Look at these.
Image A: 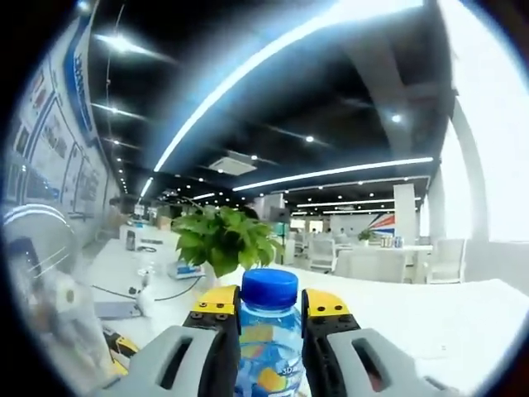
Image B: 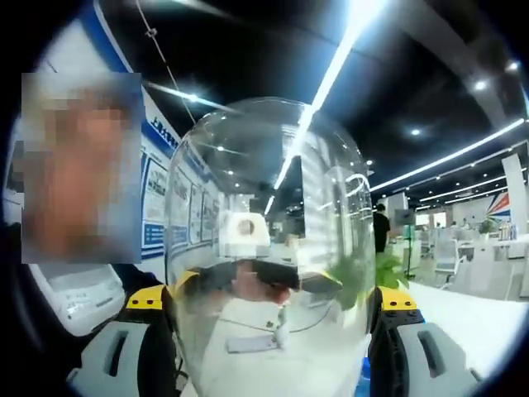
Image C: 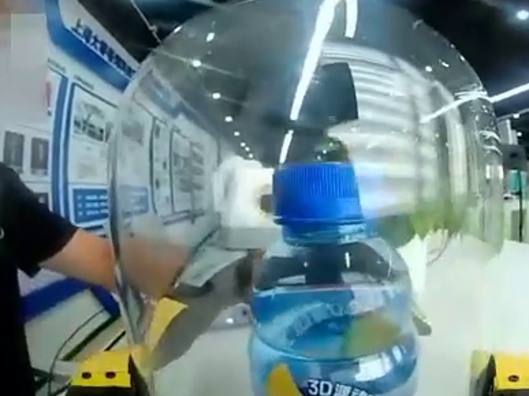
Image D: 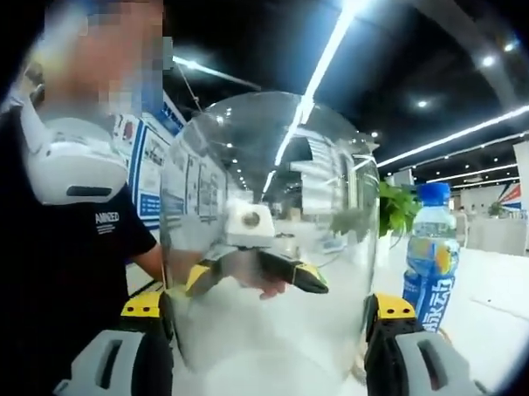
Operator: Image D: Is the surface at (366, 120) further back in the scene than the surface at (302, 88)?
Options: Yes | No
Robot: Yes
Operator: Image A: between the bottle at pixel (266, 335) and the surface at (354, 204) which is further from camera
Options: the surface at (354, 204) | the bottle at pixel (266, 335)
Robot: the surface at (354, 204)
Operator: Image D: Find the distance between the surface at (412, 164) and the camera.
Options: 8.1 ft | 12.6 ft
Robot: 12.6 ft
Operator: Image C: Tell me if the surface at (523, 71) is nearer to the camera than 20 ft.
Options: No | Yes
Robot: Yes
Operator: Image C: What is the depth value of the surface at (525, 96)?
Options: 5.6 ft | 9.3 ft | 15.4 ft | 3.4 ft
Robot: 9.3 ft
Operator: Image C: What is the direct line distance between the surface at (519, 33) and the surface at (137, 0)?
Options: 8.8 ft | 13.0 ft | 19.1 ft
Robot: 13.0 ft
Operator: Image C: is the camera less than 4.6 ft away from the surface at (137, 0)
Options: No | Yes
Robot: No
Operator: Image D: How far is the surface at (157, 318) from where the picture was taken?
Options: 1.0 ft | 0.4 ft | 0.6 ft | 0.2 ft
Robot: 0.2 ft
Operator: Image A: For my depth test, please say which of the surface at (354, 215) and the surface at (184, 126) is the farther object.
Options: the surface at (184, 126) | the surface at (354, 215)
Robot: the surface at (354, 215)
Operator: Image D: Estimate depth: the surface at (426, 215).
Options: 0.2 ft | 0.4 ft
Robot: 0.4 ft
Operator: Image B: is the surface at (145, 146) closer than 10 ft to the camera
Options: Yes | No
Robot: Yes
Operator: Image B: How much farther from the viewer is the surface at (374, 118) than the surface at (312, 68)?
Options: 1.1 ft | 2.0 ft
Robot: 2.0 ft
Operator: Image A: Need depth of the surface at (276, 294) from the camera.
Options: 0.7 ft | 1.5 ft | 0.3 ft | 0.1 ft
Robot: 0.3 ft
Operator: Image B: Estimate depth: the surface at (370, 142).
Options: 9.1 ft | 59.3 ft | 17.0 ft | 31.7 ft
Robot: 9.1 ft
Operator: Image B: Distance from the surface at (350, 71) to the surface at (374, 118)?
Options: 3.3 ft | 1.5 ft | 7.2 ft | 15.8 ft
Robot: 3.3 ft
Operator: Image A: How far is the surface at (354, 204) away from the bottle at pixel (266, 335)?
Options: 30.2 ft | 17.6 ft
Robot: 17.6 ft
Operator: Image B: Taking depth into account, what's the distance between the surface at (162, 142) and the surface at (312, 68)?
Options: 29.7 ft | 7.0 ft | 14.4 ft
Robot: 7.0 ft
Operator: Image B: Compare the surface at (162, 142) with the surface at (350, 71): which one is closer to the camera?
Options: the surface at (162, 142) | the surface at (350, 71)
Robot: the surface at (350, 71)
